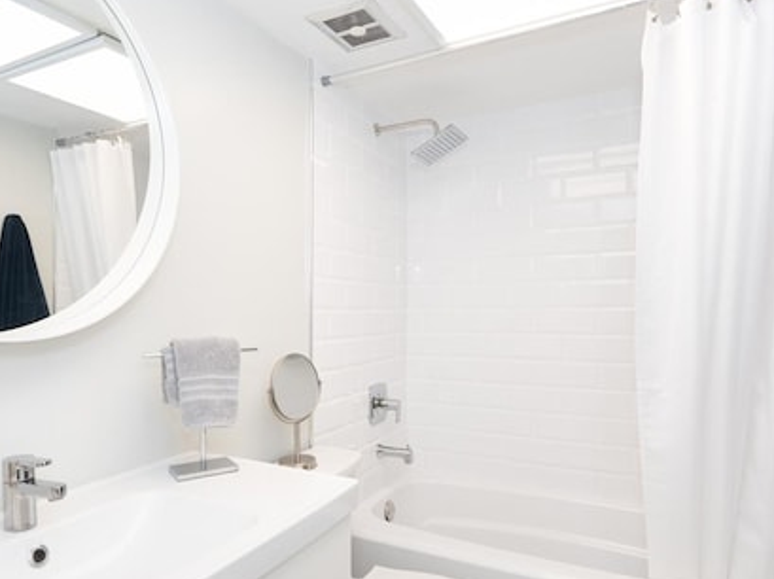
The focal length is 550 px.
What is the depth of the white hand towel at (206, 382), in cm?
128.6
